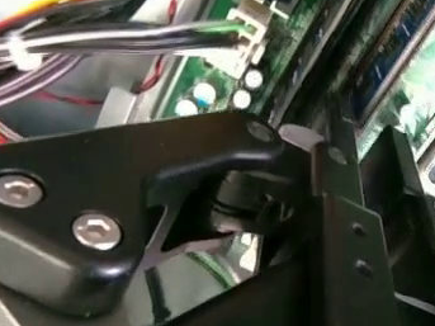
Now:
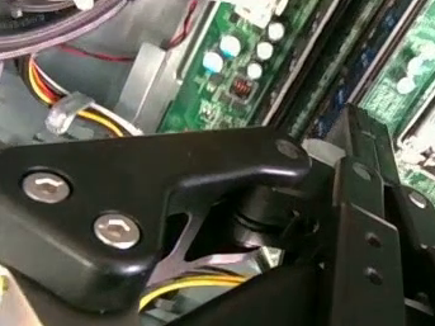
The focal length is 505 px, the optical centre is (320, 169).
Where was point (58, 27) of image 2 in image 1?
[1, 89]
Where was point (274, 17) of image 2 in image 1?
[251, 65]
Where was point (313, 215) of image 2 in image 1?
moved
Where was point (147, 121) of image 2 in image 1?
hidden
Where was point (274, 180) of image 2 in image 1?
moved
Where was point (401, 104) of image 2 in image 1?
hidden
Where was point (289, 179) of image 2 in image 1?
moved
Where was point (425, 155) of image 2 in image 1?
hidden
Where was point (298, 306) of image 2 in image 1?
on the gripper
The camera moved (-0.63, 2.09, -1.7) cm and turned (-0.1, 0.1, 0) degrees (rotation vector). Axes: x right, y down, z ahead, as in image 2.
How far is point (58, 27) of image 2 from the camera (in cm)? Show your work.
Same point in image 1: (1, 89)
Lens distortion: too large to triangulate
Estimated depth ≈ 14.7 cm
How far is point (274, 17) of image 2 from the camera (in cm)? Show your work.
Same point in image 1: (251, 65)
Lens distortion: small
With the camera's turn undone = (251, 65) rotated by (0.1, -0.1, 0) degrees = (250, 64)
Disparity in y = 64 − 17 = 47 px
Pixels from centre = 64 − 169 = -105 px
Depth = (focal length × move down − pixels from centre × move ahead) ÷ disparity = (505 × 2.09 − (-105) × (-1.7)) ÷ 47 = (1055.45 − 178.5) ÷ 47 = 876.95 ÷ 47 = 18.7 cm
